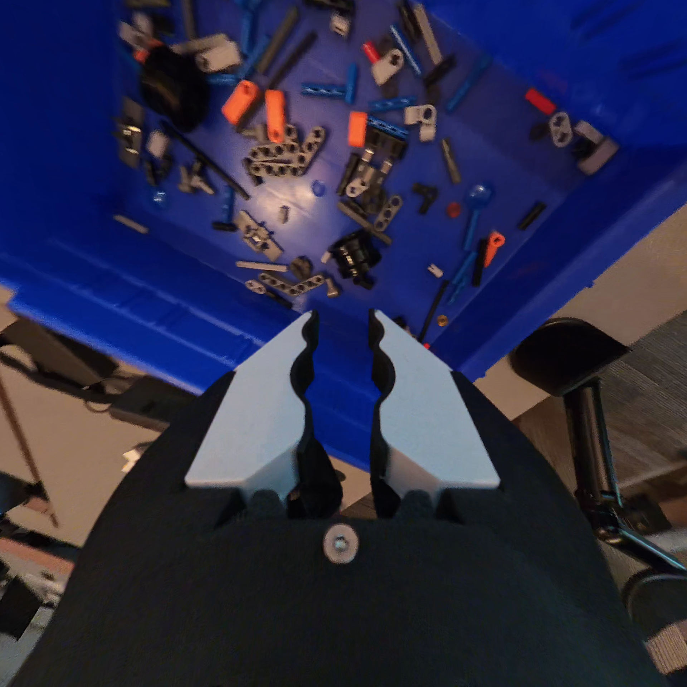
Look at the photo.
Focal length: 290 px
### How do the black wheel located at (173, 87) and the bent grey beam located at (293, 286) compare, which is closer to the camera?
The black wheel

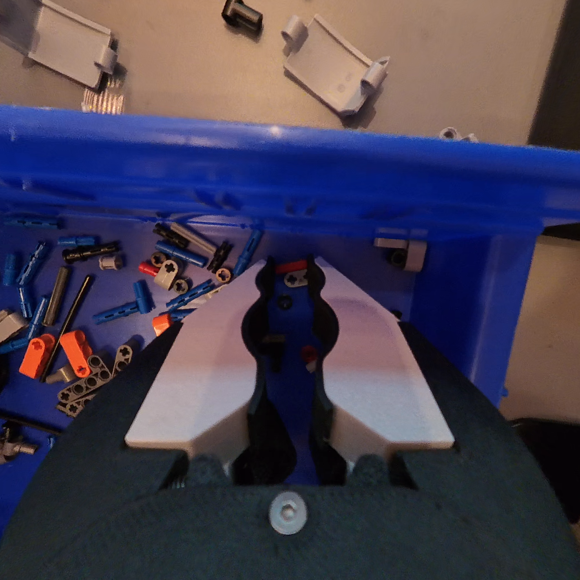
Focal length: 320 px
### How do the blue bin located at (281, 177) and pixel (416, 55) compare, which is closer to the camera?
The blue bin located at (281, 177)

